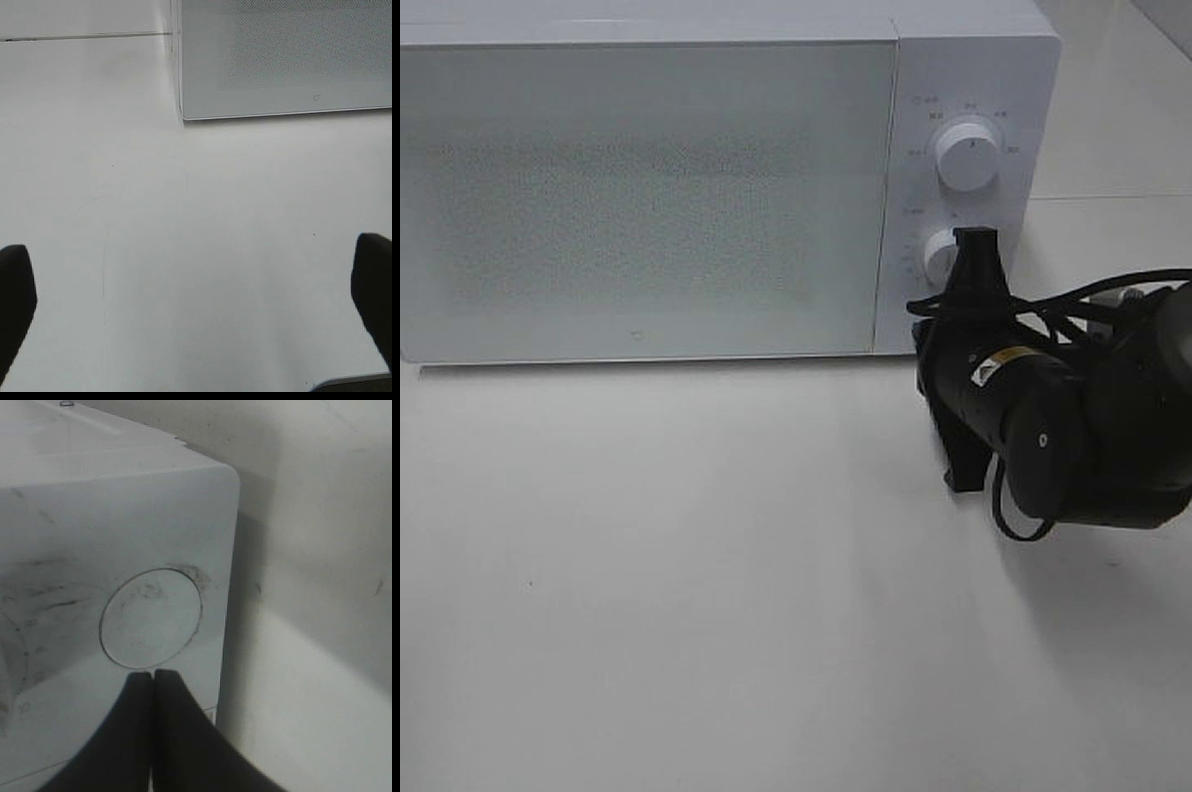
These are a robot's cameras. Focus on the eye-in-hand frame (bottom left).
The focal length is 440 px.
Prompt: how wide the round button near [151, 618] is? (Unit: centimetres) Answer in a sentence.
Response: It measures about 3.5 centimetres.

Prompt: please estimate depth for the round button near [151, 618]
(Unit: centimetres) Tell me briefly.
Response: Around 13.7 centimetres.

